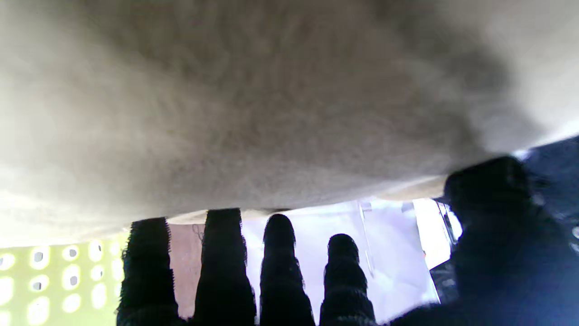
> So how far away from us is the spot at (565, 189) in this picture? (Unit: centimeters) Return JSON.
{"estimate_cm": 14.9}
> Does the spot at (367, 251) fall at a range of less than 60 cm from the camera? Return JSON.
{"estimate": false}
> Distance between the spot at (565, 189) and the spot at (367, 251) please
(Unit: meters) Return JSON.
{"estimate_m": 0.726}
